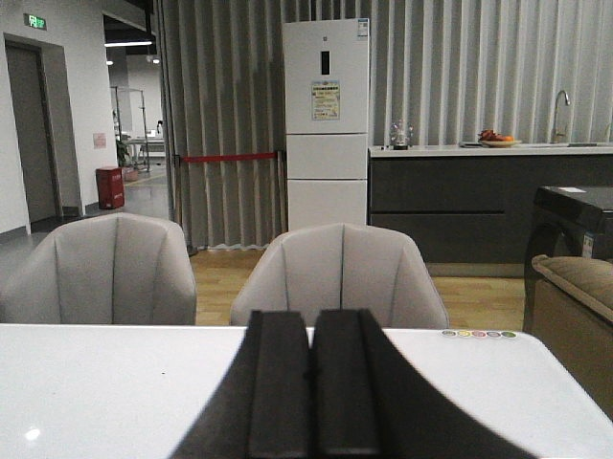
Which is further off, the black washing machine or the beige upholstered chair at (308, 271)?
black washing machine
